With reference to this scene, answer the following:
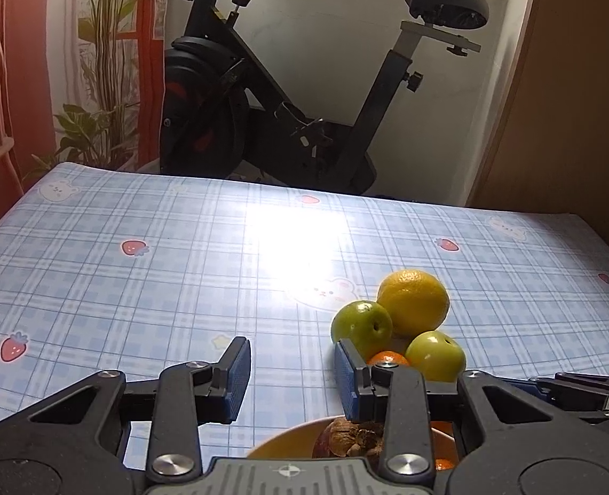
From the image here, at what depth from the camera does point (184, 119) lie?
1188mm

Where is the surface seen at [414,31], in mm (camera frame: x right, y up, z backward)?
(273, 529, -851)

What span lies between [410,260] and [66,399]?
0.387m

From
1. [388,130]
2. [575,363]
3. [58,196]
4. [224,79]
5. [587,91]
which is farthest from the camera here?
[388,130]

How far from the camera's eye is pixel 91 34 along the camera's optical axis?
2.439ft

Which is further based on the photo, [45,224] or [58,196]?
[58,196]

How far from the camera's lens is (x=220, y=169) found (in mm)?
1240

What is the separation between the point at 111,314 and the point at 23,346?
81 millimetres

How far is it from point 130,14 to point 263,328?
0.932 m

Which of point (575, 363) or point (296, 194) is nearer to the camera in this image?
point (575, 363)

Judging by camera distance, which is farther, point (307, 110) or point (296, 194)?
point (307, 110)

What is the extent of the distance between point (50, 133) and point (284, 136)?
639 millimetres

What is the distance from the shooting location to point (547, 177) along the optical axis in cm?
61.5

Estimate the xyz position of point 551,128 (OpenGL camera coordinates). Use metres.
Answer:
(0.425, 0.205, -0.571)

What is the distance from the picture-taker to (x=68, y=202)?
0.413m

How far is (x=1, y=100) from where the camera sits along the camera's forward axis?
592 millimetres

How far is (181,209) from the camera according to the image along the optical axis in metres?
0.435

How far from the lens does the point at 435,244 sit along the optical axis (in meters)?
0.457

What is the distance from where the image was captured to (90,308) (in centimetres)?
29.4

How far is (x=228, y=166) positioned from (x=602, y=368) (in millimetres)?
1134

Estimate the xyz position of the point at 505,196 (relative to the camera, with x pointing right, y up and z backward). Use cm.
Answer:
(37.0, 9.4, -66.6)

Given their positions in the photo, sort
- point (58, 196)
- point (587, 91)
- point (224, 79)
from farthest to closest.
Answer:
point (224, 79) → point (587, 91) → point (58, 196)

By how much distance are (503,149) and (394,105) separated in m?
0.727
